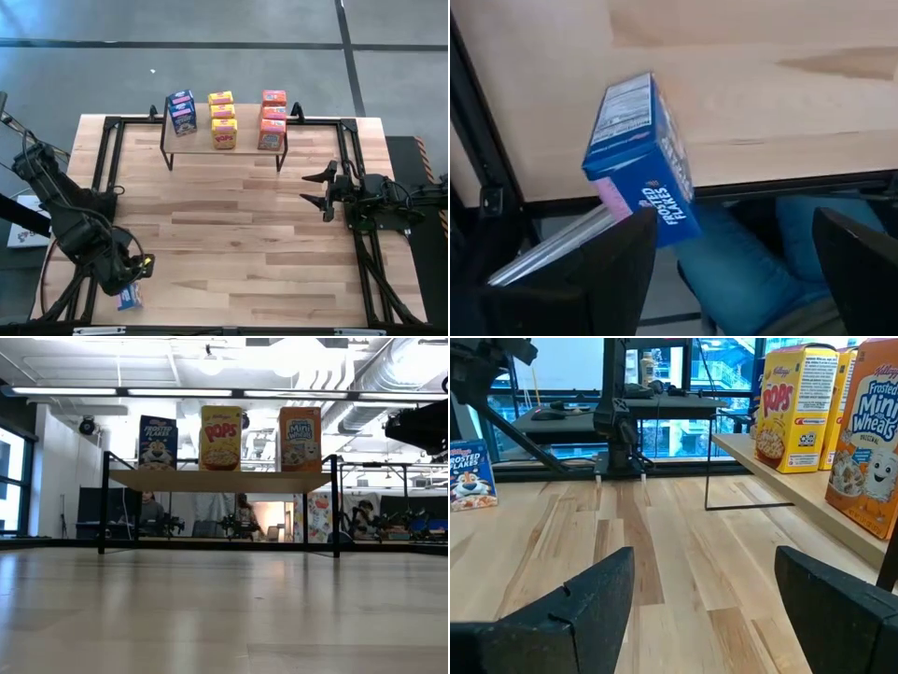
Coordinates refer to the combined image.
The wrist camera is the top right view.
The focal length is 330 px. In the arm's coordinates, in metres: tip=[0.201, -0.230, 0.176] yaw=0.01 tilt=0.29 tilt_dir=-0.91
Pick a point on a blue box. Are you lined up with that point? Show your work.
Blue box: at (643, 160)
Going straight down, the gripper lands at: (681, 62)
Offset right in the image ~ -0.033 m
Offset up in the image ~ -0.016 m
Image right, in the arm's axes = (cos(yaw), sin(yaw)) = (cos(0.01), sin(0.01)) = (1.000, 0.010)
Image up, in the arm's axes = (-sin(yaw), cos(yaw)) = (-0.010, 1.000)
Move = offset right * image right + offset up * image up = -0.033 * (1.000, 0.010) + (-0.016) * (-0.010, 1.000) = (-0.033, -0.016) m
Target = tip + move = (0.201, -0.230) + (-0.033, -0.016) = (0.168, -0.246) m
Length of the move = sqrt((-0.033)**2 + (-0.016)**2) = 0.037 m
Lined up (within 0.02 m)? 0.037 >= 0.02, so no
